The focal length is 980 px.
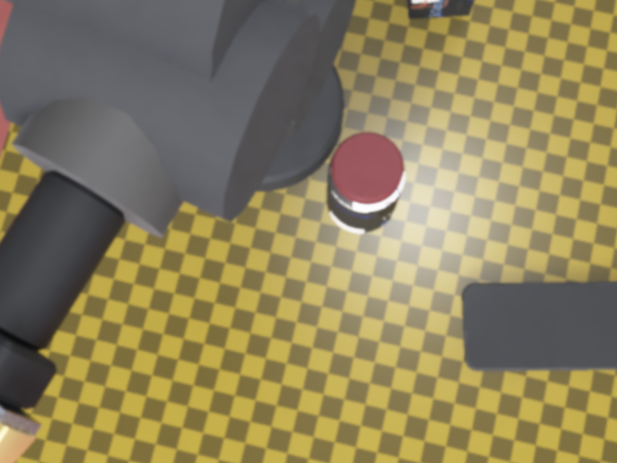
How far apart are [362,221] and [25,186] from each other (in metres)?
0.30

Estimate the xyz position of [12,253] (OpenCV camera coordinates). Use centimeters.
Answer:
(-13.5, 1.0, 44.5)

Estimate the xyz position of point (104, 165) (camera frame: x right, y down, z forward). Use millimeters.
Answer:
(-91, -29, 433)

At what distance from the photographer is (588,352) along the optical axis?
808 mm

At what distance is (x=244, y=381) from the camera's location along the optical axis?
810 millimetres

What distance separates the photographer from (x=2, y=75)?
448 mm

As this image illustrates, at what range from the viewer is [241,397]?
2.647ft

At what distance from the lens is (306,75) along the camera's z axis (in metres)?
0.51

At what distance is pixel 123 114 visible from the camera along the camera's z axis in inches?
17.14

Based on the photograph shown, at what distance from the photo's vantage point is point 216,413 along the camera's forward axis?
804 millimetres

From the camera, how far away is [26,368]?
0.44 meters

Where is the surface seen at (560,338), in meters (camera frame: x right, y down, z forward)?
(0.208, 0.088, 0.810)

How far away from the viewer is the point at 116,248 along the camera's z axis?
83.7cm
